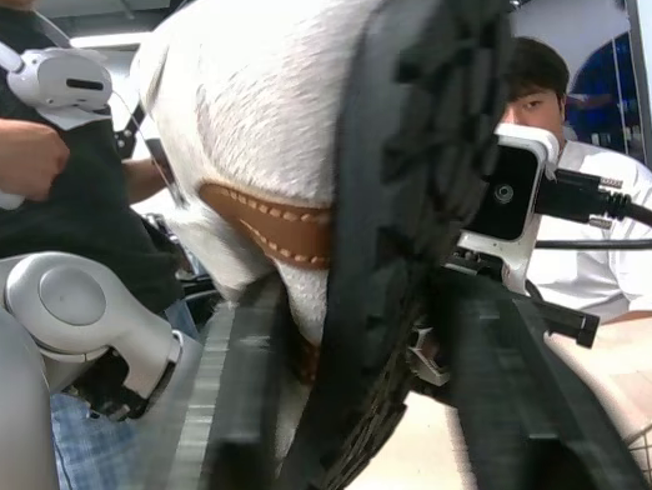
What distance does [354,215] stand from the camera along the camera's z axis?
7.0cm

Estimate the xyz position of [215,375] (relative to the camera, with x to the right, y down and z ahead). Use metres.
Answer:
(-0.014, 0.017, 0.063)

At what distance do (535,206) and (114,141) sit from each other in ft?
2.69

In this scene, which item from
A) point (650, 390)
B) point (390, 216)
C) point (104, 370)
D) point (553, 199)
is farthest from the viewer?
point (650, 390)

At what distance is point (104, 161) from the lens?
81.5 cm

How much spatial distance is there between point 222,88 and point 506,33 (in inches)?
1.87

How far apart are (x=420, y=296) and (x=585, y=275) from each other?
3.005ft

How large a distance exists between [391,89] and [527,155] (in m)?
0.15

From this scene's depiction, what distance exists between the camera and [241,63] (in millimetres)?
72

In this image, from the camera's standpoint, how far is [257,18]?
0.07 metres

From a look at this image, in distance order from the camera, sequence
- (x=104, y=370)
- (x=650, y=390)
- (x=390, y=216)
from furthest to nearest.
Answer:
(x=650, y=390), (x=104, y=370), (x=390, y=216)

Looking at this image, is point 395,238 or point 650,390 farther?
point 650,390

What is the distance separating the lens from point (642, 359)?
56.2cm

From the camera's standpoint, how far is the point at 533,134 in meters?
0.20

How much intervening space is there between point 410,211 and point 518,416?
30 millimetres

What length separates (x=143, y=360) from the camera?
0.31 meters

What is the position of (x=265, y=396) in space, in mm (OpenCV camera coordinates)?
(-8, 19, 61)

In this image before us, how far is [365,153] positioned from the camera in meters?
0.07

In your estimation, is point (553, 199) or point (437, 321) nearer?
point (437, 321)

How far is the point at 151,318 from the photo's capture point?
0.33 meters

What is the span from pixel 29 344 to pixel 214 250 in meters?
0.21

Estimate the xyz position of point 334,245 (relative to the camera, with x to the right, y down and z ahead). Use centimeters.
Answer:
(0.1, 0.0, 7.3)

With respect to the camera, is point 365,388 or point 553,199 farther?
point 553,199
